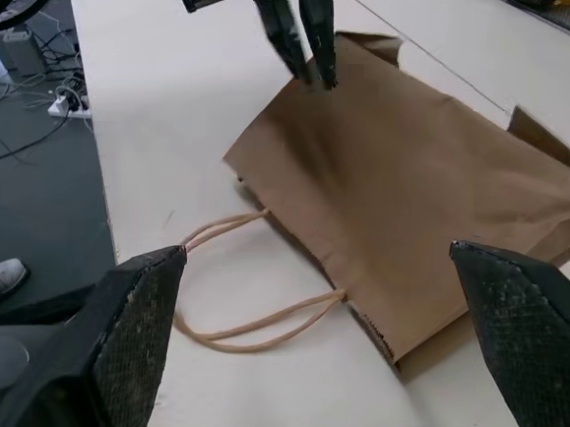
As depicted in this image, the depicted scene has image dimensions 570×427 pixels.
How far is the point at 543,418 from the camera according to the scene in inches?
2.64

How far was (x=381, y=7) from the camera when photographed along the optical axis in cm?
55.8

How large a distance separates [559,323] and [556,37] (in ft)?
1.93

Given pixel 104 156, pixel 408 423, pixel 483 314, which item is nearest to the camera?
pixel 483 314

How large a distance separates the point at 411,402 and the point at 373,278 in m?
0.07

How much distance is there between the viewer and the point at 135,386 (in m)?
0.07

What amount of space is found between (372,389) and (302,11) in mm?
212

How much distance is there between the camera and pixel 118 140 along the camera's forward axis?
365mm

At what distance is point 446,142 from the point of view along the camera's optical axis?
222 mm

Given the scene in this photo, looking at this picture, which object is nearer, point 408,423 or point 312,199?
point 408,423

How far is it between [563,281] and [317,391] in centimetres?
17.2

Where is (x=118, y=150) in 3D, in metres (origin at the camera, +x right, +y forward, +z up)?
(-0.154, 0.357, 0.059)

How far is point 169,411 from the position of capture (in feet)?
0.68

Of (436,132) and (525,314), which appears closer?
(525,314)

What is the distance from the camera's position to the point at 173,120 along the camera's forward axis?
0.38 metres

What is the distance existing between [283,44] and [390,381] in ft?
0.63

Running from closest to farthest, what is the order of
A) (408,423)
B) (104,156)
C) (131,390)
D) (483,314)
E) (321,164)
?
(131,390), (483,314), (408,423), (321,164), (104,156)

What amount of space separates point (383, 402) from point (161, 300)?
17.3cm

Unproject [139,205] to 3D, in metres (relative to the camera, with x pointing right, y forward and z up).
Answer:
(-0.117, 0.311, 0.007)

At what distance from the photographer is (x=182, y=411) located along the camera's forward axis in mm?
208

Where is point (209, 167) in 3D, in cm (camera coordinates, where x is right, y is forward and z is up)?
(-6.6, 33.8, 4.0)

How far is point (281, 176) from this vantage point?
0.931 feet

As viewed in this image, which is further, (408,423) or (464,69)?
(464,69)
